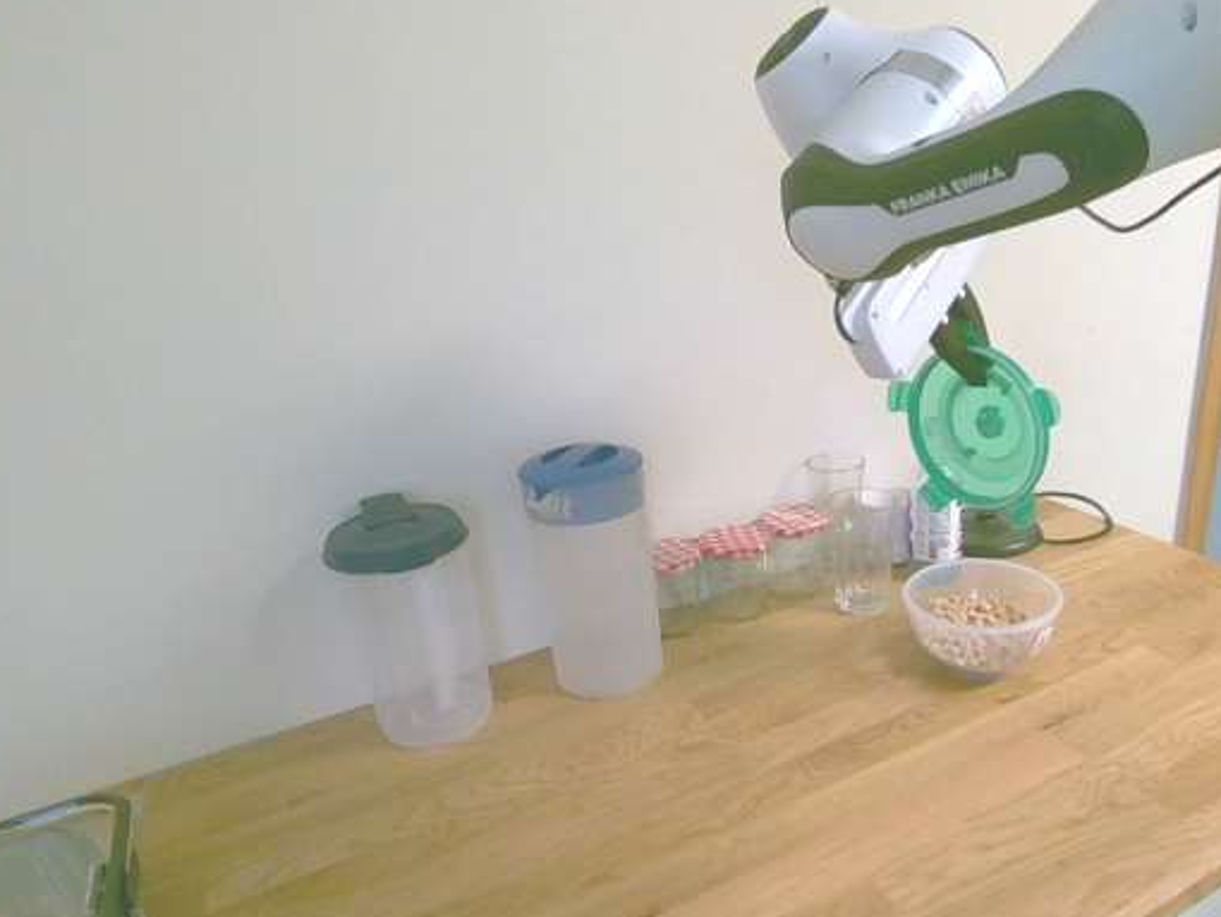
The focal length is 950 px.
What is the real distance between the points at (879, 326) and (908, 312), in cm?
3.5
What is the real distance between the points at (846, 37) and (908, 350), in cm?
24.1
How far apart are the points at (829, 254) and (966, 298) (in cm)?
25.2
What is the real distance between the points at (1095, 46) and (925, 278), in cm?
32.9
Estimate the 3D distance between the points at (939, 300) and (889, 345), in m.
0.069
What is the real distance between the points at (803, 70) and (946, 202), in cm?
18.8
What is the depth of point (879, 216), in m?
0.573
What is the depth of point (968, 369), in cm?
86.2
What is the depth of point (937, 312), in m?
0.795
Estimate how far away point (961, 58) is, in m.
0.603
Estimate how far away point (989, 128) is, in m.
0.492
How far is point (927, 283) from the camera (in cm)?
78.1
